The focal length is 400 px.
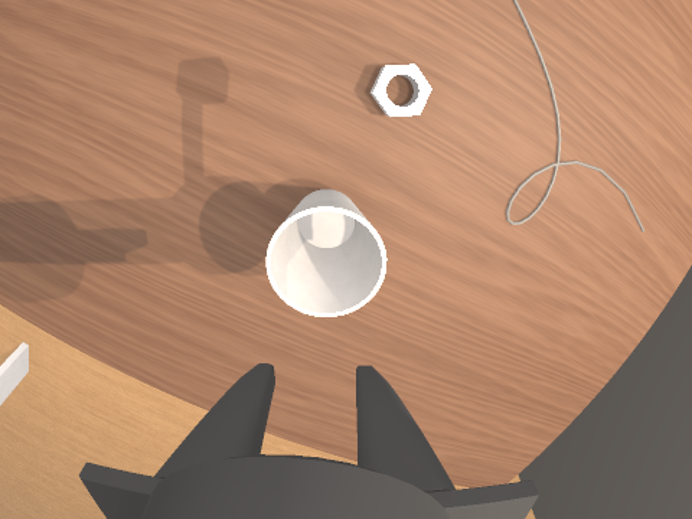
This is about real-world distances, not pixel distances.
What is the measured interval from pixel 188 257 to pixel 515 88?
0.319 meters

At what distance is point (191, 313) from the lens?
36.5cm

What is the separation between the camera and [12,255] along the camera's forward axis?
0.331 meters

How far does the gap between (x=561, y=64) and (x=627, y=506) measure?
540 mm

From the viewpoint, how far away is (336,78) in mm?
289

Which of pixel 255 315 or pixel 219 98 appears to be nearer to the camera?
pixel 219 98

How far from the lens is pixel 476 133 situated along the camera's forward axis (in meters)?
0.310

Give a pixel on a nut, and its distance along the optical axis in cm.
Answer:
(417,85), 27.8 cm

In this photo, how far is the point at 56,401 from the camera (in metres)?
1.464

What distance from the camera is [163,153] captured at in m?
0.304

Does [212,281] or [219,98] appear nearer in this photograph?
[219,98]

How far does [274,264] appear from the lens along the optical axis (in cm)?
25.9

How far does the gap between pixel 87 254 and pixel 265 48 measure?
254 millimetres

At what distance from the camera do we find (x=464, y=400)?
1.396 feet

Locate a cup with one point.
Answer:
(326, 257)

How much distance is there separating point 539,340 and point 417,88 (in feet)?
0.954

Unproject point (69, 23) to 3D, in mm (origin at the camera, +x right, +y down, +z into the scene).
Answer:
(-236, -206, 248)

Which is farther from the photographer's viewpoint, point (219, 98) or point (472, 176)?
point (472, 176)

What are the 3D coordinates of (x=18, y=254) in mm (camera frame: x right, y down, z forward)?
(-349, -5, 331)
